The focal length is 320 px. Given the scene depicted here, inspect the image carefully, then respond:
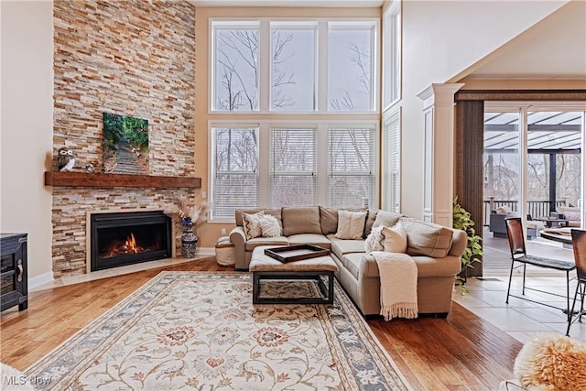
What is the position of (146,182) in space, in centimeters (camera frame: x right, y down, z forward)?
(-235, -21, 510)

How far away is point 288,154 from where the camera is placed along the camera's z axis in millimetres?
6035

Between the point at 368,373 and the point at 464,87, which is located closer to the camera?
the point at 368,373

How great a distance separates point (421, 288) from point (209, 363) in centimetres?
204

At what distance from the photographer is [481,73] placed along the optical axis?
13.9ft

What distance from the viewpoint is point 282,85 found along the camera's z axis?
19.9ft

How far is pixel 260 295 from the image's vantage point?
3.59 m

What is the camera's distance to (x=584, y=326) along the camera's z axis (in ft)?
9.73

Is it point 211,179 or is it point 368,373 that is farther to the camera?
point 211,179

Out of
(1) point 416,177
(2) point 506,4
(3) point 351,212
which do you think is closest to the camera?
(2) point 506,4

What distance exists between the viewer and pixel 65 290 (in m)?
3.87

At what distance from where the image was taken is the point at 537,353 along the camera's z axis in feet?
3.66

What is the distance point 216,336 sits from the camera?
2635 millimetres

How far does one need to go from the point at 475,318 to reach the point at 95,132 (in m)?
5.42

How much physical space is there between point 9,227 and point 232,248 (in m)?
2.70

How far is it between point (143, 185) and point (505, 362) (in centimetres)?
501

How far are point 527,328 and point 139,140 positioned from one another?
18.3 ft

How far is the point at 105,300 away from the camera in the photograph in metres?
3.53

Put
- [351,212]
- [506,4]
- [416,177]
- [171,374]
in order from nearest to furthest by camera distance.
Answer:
[171,374] → [506,4] → [416,177] → [351,212]

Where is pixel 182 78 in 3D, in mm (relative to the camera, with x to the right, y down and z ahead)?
(-1996, -2120, 5734)

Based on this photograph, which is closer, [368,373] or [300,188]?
[368,373]

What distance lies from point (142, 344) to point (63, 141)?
3350 mm

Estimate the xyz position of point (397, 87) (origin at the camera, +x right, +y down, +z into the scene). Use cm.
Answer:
(169, -174, 511)
